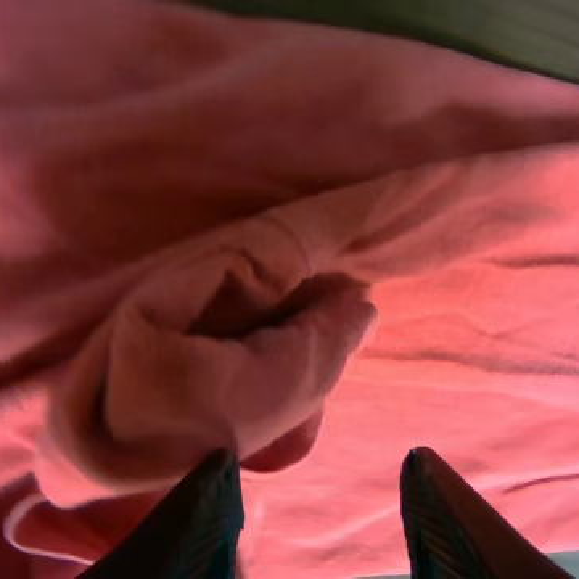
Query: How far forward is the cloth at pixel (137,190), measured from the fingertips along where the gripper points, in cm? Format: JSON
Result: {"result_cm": 6.2}
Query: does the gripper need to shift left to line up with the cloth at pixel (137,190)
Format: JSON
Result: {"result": true}
